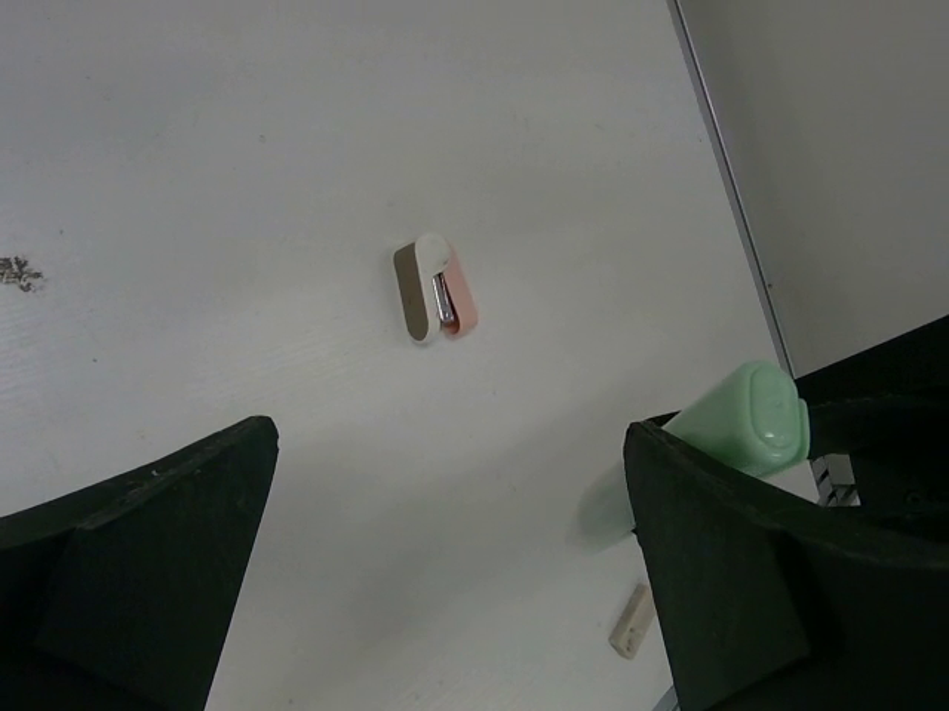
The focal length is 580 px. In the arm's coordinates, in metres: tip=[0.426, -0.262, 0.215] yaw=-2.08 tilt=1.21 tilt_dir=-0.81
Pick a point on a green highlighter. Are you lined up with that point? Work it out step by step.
Green highlighter: pixel (749, 422)
Spot straight below the gripper: (235, 460)
Offset right in the image ≈ 0.026 m
Offset up in the image ≈ -0.003 m
Image right, in the arm's axes = (cos(yaw), sin(yaw)) = (cos(-2.08), sin(-2.08)) = (-0.487, -0.873)
Image up, in the arm's axes = (-sin(yaw), cos(yaw)) = (0.873, -0.487)
Move = offset right · image right + offset up · image up = 0.026 · (-0.487, -0.873) + (-0.003) · (0.873, -0.487) = (-0.015, -0.021) m
Target = tip + move = (0.426, -0.262) + (-0.015, -0.021) = (0.411, -0.283) m
Length of the move = √((-0.015)² + (-0.021)²) = 0.026 m
Lined up (within 0.02 m)? 0.026 ≥ 0.02, so no
